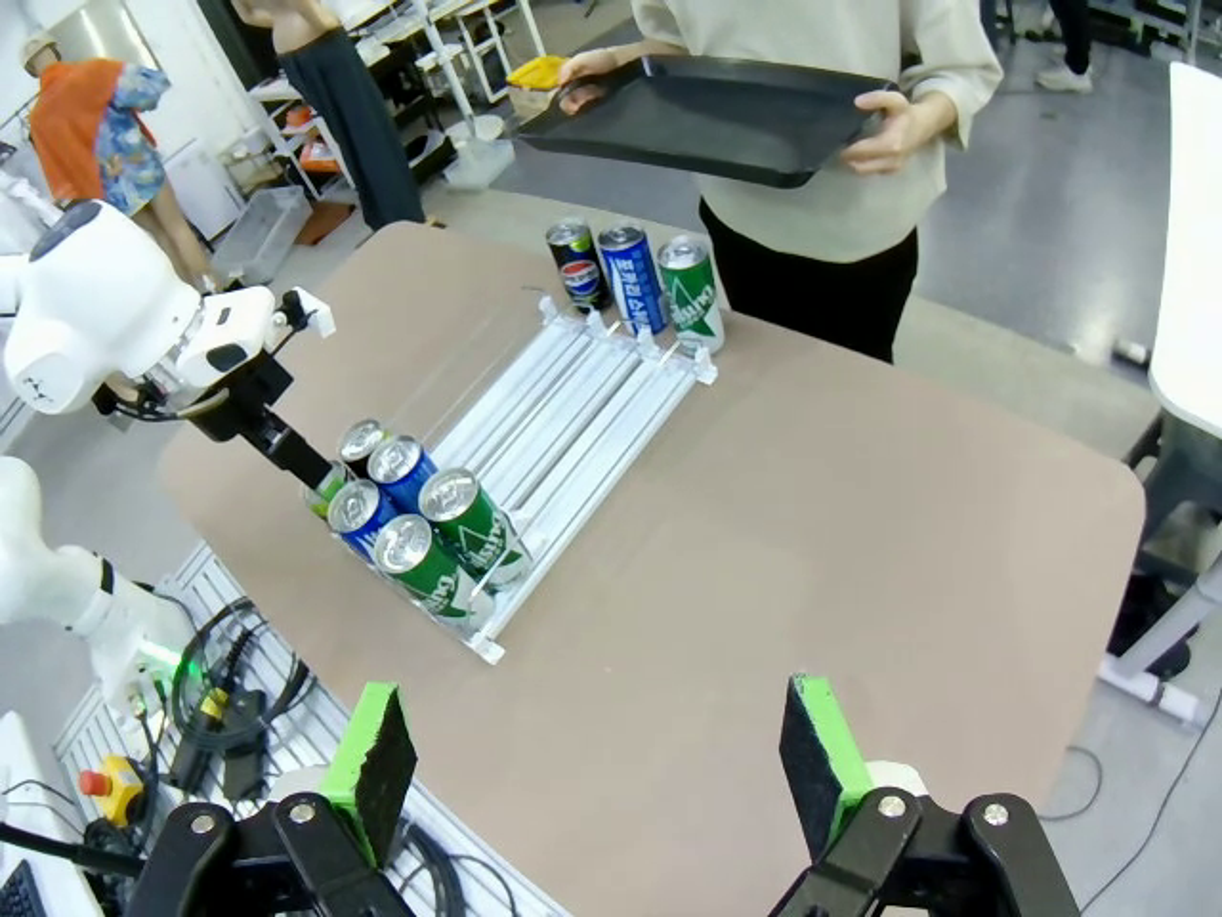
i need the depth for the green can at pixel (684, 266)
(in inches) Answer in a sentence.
The green can at pixel (684, 266) appears at a camera distance of 25.7 in.
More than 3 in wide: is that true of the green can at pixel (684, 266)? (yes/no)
no
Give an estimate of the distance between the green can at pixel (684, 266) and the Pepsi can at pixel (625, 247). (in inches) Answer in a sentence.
distance from the green can at pixel (684, 266) to the Pepsi can at pixel (625, 247) is roughly 3.0 in
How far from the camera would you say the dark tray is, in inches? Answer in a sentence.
The dark tray has a depth from the camera of 26.8 in.
